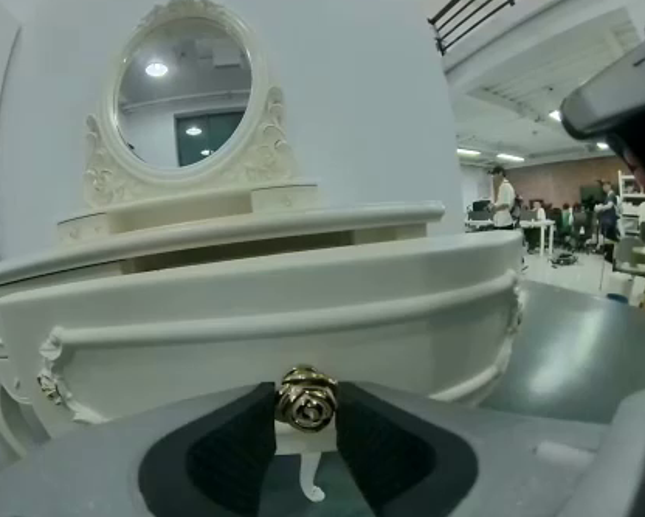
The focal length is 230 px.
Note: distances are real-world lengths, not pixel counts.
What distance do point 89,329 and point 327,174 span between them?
2.373 feet

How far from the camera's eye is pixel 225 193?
0.540 m

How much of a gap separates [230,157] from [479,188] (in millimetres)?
5919

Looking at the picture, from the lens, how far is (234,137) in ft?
2.010

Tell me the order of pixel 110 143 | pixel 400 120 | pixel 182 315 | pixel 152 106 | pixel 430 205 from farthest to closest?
pixel 400 120 → pixel 152 106 → pixel 110 143 → pixel 430 205 → pixel 182 315

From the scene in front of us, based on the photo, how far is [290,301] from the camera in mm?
118

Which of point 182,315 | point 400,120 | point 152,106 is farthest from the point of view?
point 400,120

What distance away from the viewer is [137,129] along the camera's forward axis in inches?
22.15

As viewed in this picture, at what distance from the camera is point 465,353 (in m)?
0.131

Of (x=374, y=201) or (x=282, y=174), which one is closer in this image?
(x=282, y=174)

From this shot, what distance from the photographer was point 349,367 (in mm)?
120

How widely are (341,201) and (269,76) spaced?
0.462m

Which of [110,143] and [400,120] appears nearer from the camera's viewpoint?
[110,143]

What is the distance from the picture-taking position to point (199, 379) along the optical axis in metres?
0.112

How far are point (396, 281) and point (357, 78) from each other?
35.10 inches

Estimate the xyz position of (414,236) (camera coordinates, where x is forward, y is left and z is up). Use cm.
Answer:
(36.5, -14.8, 3.6)

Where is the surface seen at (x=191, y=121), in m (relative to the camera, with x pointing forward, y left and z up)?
(0.621, 0.403, 0.437)

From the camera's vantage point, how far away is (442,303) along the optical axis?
127 millimetres

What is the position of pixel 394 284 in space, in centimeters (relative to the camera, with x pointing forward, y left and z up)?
(12.3, -3.9, -1.4)

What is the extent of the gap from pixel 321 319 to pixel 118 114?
0.896 metres

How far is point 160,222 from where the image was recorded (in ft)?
1.777

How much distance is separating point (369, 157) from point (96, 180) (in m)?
0.869

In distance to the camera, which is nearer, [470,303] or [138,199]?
[470,303]
